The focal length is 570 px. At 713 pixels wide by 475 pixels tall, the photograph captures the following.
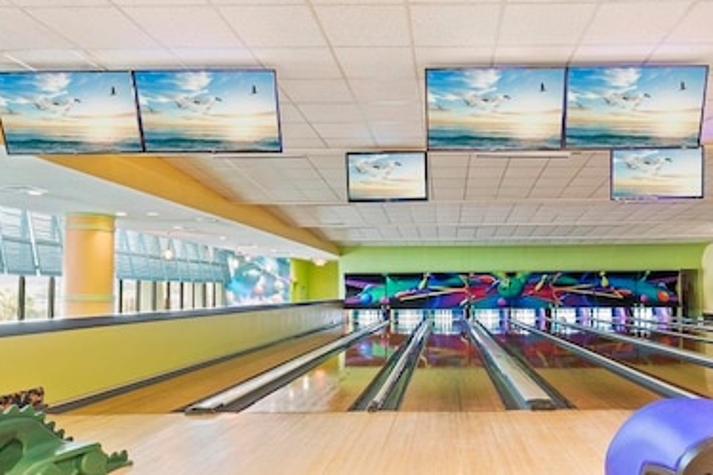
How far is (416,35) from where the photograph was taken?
344cm

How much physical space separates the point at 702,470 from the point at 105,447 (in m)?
3.64

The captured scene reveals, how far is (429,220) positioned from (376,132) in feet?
19.9

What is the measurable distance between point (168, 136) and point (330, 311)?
12609 mm

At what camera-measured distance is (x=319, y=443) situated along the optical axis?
3.79 metres

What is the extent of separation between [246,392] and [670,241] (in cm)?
1378

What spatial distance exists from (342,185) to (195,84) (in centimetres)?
368

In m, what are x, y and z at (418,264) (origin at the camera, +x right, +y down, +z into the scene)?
(1.88, 0.81, 16.86)

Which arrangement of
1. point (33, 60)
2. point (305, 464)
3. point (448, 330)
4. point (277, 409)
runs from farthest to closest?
point (448, 330) → point (277, 409) → point (33, 60) → point (305, 464)

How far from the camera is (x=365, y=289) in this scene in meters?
17.8

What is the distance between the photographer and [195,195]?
7691 millimetres

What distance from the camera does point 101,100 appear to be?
13.9 ft

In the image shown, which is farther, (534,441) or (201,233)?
(201,233)

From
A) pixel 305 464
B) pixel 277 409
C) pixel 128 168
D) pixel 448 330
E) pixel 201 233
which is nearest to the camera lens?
pixel 305 464

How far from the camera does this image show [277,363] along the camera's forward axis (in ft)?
28.0

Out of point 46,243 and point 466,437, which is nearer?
point 466,437

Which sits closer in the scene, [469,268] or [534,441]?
[534,441]

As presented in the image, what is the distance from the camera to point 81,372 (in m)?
5.66

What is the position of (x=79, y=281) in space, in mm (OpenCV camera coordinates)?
(-3692, 638, 8459)

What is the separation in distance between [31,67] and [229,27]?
5.16 feet

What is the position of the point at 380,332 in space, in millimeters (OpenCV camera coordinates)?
(647, 2432, 14443)

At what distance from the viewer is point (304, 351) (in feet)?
33.0

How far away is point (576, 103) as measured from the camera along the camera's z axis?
3811 millimetres
